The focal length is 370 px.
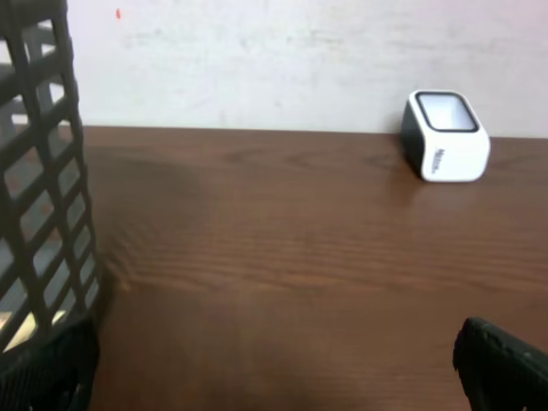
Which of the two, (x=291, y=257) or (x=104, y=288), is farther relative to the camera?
(x=291, y=257)

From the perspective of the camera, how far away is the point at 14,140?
14.8 centimetres

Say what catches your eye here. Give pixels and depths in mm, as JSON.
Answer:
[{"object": "scanner", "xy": [444, 136], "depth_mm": 460}, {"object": "basket", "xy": [9, 171], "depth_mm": 157}, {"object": "pale wall", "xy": [305, 57], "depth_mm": 541}]

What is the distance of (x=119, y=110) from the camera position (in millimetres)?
579

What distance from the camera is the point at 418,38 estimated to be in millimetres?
529

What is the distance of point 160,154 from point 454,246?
0.392m

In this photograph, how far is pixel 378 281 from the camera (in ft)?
1.109

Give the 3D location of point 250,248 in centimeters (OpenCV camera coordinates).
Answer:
(-2.3, 4.3, 36.9)

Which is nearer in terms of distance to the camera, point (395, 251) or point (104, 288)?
point (104, 288)

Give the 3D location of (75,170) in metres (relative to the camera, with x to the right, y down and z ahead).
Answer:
(-0.114, -0.020, 0.213)

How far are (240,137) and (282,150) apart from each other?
0.244 feet

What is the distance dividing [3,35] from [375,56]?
0.500m

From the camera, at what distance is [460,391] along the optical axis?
25.5 centimetres

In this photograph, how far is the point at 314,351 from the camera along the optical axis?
0.277 meters

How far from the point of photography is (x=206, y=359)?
26.8 cm

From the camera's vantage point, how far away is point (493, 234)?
15.77 inches

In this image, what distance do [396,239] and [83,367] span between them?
0.344 meters

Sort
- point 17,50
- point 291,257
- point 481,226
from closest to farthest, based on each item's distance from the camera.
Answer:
point 17,50 < point 291,257 < point 481,226
